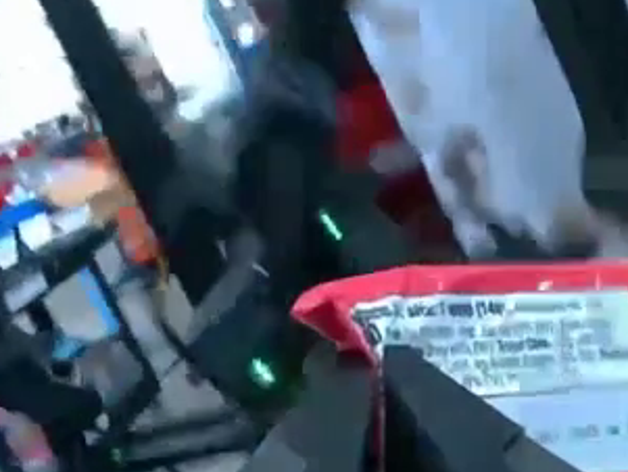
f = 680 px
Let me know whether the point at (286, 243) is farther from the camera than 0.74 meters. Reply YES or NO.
NO
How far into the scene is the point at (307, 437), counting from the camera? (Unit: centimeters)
Roughly 7.2 centimeters.
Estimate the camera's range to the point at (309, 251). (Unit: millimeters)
Its depth is about 357 millimeters.
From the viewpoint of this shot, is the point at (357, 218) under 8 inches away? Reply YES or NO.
NO
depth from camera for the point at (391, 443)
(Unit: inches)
It's 3.6 inches away.
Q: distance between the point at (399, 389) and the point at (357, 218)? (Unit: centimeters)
Somewhere around 26.9 centimeters.
